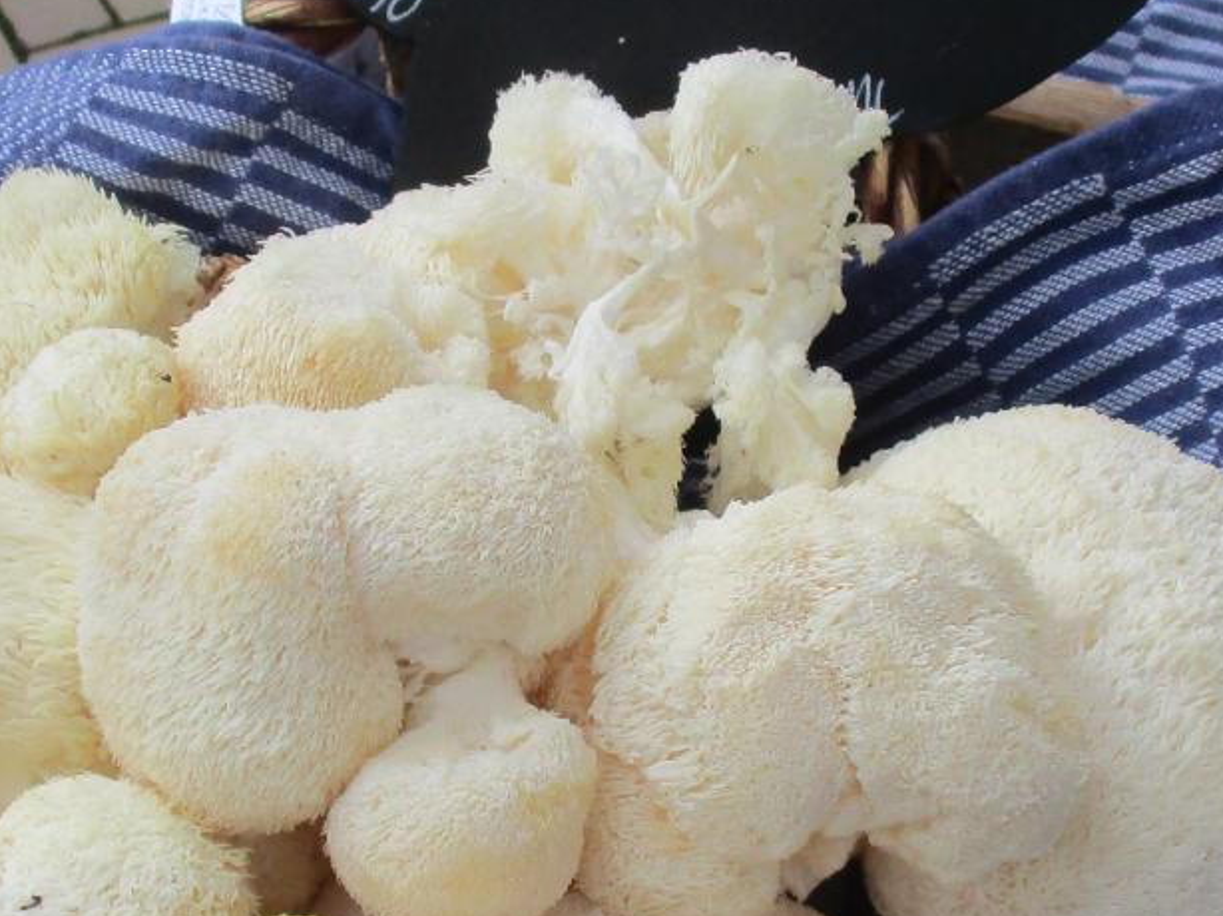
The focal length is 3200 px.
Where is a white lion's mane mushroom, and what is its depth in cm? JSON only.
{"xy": [590, 281], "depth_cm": 73.0}
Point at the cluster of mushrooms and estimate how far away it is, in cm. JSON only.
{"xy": [467, 779], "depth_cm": 62.2}
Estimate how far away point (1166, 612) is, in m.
0.68
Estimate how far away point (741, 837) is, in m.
0.64
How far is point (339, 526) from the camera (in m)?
0.64
